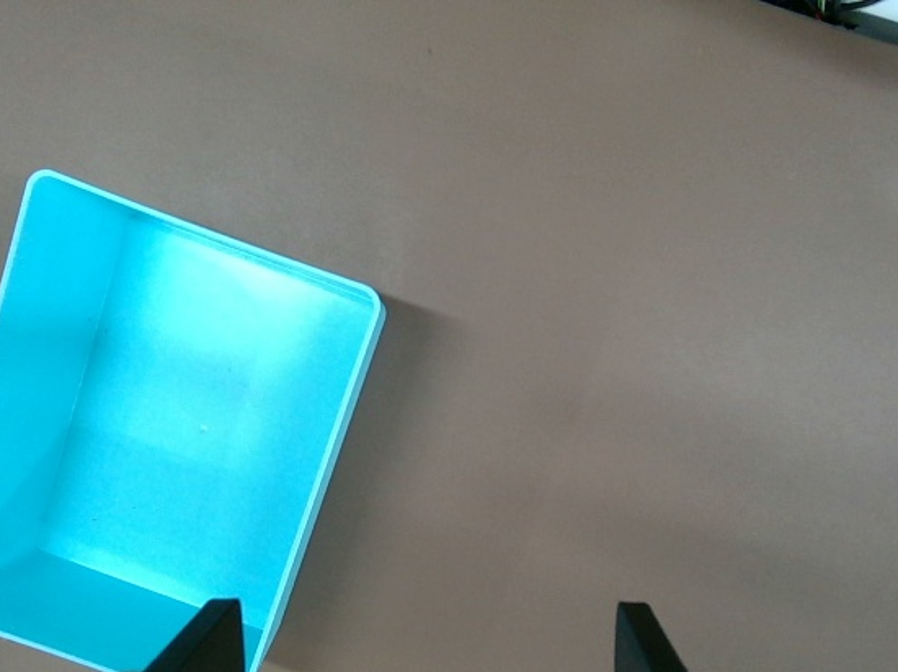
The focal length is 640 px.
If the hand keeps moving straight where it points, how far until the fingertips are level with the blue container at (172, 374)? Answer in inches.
14.2
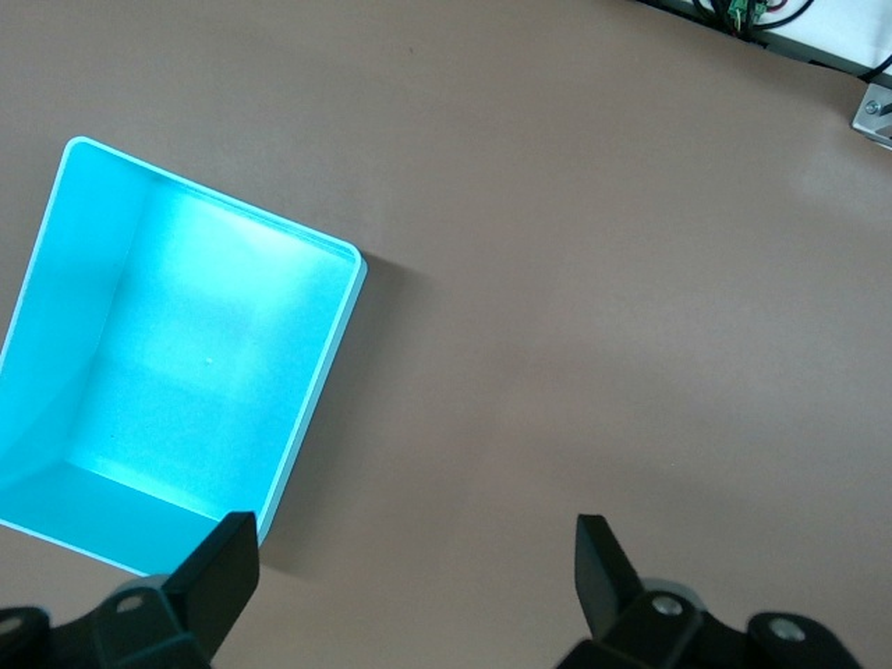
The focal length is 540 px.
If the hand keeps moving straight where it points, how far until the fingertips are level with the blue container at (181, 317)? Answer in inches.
14.3
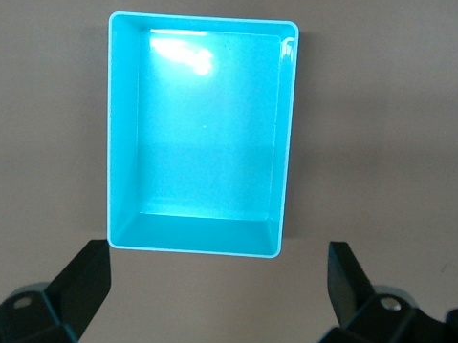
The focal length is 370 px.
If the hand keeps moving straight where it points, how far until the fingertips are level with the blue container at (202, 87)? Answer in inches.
16.7
